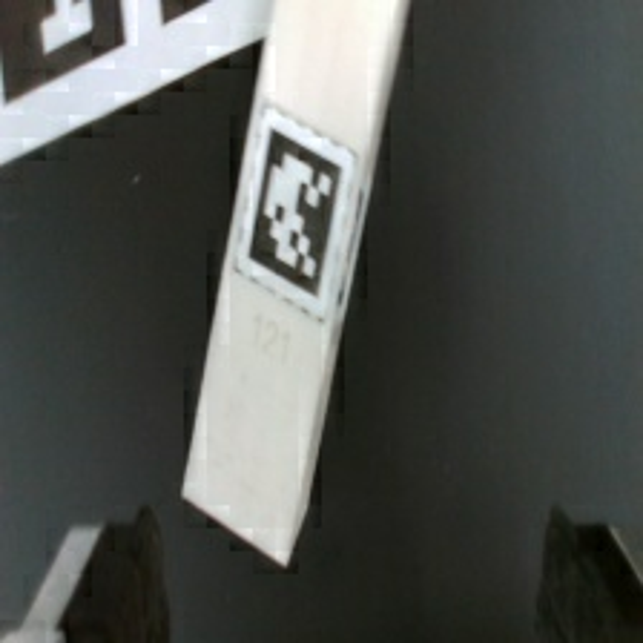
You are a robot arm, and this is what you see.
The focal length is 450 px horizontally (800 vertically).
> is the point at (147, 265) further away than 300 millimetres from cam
No.
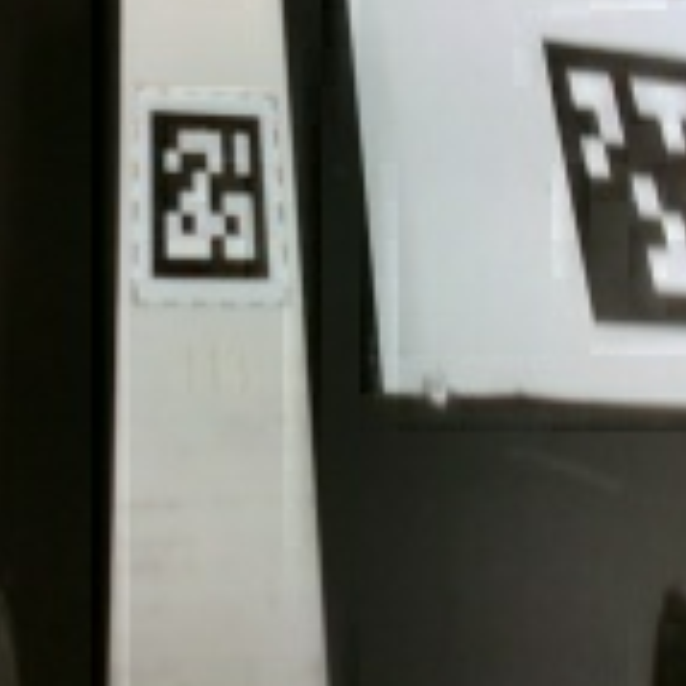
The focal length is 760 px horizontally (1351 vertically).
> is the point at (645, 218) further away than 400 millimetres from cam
No.
